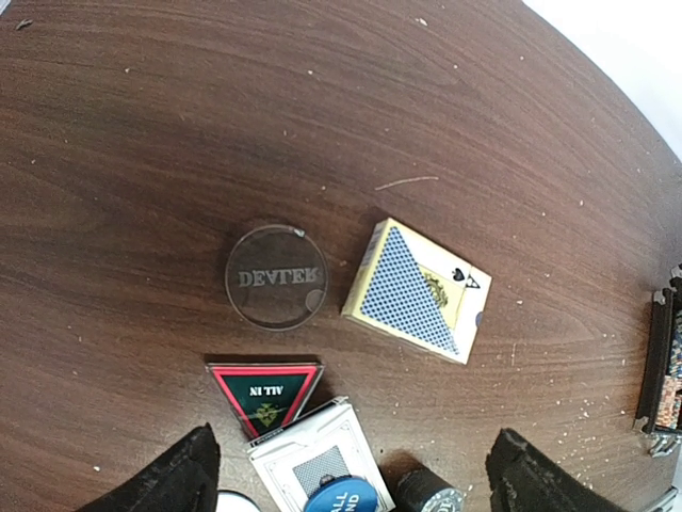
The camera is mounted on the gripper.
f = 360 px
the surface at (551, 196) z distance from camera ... 314 millimetres
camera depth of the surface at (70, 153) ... 168 millimetres
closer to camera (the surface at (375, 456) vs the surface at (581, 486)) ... the surface at (581, 486)
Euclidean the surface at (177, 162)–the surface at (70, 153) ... 73 millimetres
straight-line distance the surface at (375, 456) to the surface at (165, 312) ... 162 millimetres
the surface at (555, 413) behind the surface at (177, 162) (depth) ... 93 millimetres
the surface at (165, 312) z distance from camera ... 183 millimetres
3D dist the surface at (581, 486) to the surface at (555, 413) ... 289 millimetres
